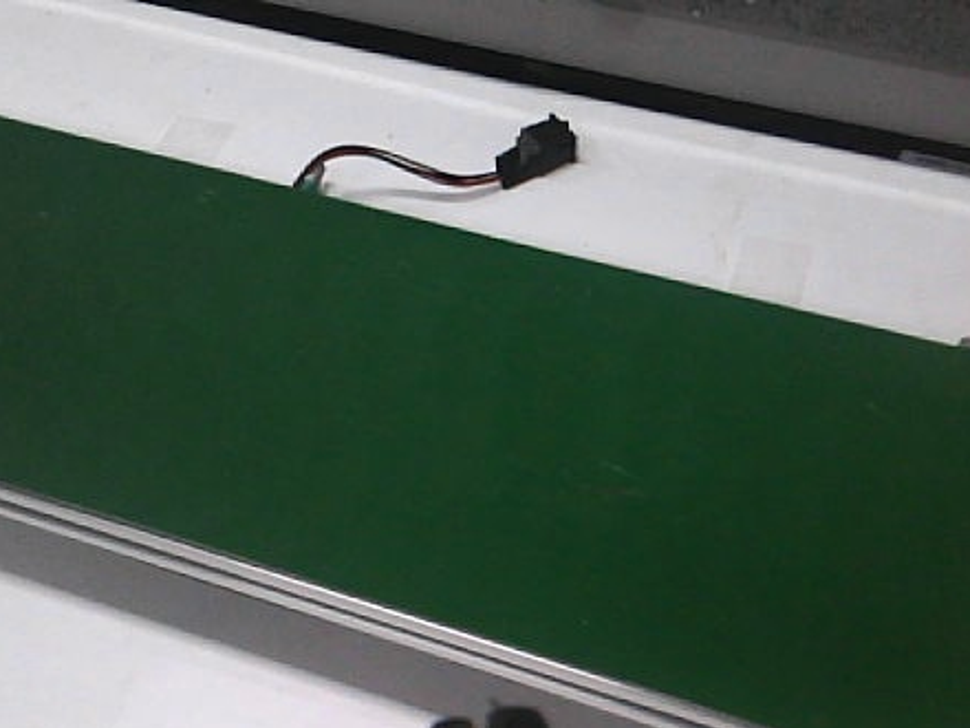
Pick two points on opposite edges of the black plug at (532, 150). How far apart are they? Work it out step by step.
Physical size ~ 3.9 cm
Edge pixels: (497, 167), (572, 133)
Size in pixels = sqrt((572 - 497)**2 + (167 - 133)**2) = 82 px
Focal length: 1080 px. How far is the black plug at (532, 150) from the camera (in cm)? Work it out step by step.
Distance from the camera = focal length * physical size / size in pixels = 1080 * 3.9 / 82 = 51.4 cm
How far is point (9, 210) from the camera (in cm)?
40.0
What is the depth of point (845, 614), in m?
0.304
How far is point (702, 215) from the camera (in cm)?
48.5
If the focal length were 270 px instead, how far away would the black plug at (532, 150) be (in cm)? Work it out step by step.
Distance from the camera = focal length * physical size / size in pixels = 270 * 3.9 / 82 = 12.8 cm
